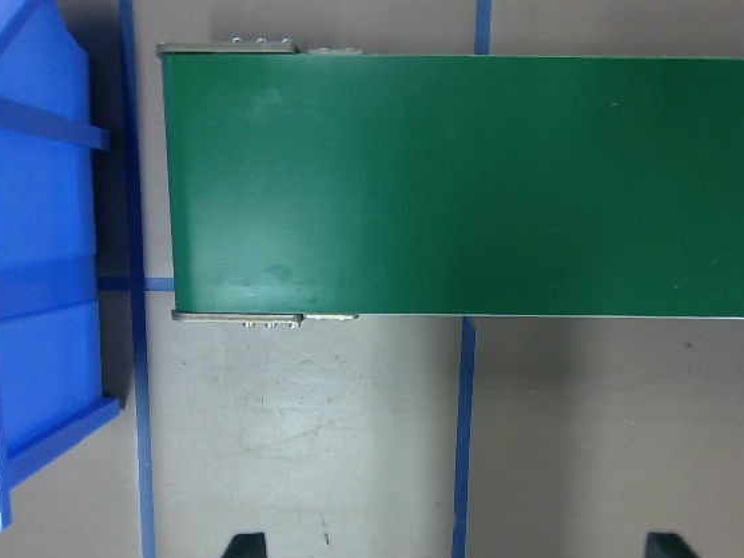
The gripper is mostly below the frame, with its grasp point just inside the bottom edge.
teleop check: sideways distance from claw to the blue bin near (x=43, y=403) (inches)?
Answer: left 9.5
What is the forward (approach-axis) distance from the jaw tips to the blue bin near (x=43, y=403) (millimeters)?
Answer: 217
